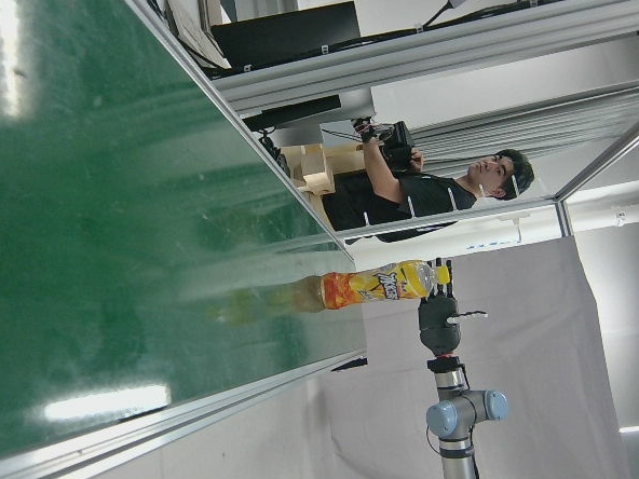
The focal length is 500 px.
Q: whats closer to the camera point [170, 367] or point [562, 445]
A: Point [170, 367].
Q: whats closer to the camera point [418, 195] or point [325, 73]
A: Point [325, 73].
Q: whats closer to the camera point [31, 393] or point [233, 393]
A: Point [31, 393].
